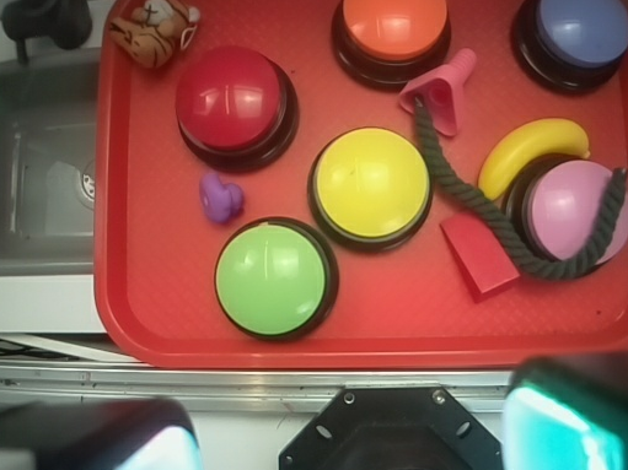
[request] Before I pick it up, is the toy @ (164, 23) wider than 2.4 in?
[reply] no
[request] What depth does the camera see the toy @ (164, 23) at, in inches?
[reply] Looks like 10.4 in.
